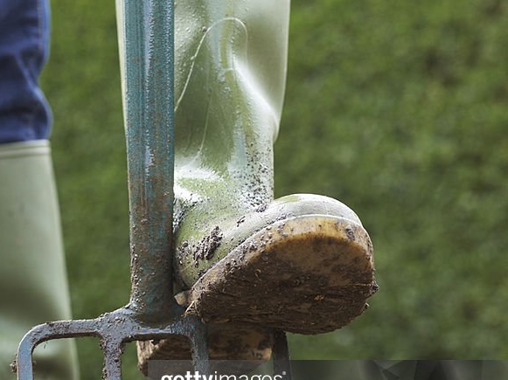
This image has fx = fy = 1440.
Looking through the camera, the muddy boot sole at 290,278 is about 0.930 metres away.
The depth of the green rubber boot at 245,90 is 1.065 metres.
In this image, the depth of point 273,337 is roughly 1.039 metres.
